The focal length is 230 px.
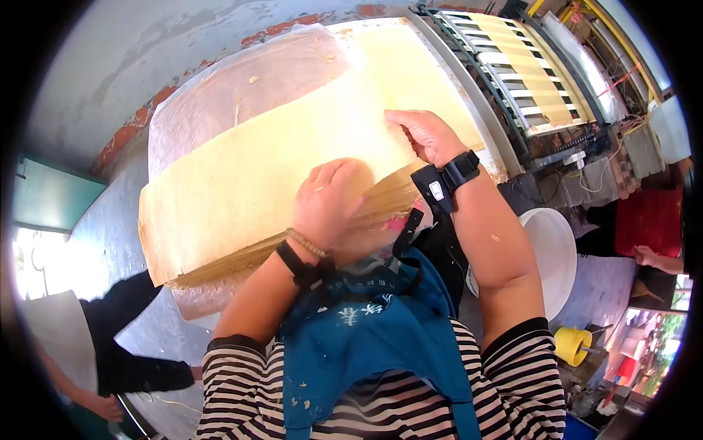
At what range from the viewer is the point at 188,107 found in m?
0.524

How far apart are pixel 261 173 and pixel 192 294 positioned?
0.405 m

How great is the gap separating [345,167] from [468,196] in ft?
0.629

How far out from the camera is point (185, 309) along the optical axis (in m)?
0.476

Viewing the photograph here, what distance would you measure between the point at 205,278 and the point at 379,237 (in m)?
0.443

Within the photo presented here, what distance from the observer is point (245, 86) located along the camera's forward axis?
529 millimetres

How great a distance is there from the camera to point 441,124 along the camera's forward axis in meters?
0.298

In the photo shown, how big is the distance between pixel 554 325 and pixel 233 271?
5.865ft

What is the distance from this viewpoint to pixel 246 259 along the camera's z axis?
458 millimetres

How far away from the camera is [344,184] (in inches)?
13.22

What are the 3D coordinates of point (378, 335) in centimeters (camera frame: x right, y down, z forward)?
(2.6, 12.7, 22.9)

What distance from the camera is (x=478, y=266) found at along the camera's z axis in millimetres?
282

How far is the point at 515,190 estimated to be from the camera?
1.034 m

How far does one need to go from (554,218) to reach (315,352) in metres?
0.931

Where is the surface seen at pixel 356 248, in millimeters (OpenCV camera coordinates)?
(3, 58, 492)

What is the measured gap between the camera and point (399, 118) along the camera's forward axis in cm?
32.9

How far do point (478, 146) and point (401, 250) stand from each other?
19.18 inches

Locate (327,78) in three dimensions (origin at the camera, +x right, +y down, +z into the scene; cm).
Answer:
(-7.7, -40.4, 53.7)
